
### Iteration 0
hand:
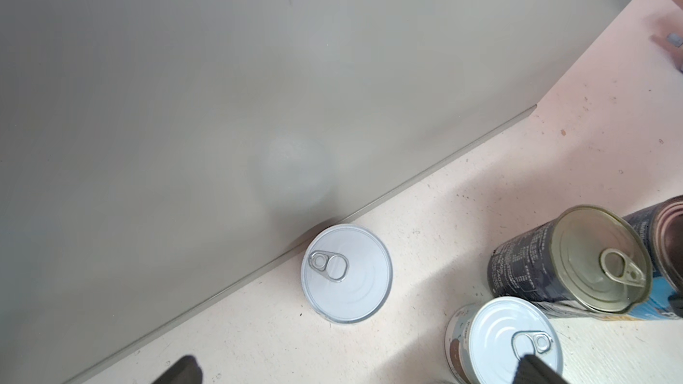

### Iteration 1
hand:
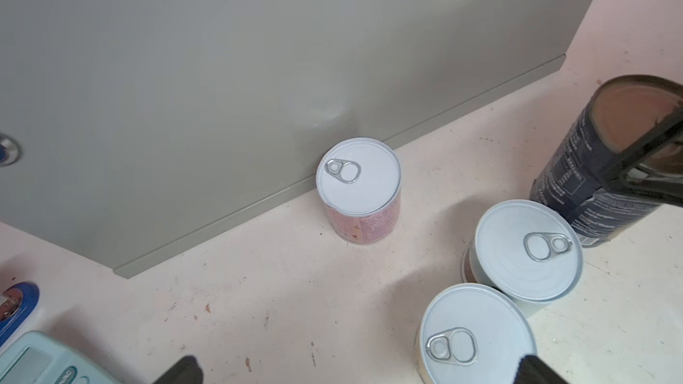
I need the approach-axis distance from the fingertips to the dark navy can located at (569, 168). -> 15.0 cm
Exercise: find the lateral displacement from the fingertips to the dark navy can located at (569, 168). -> Right: 15.3 cm
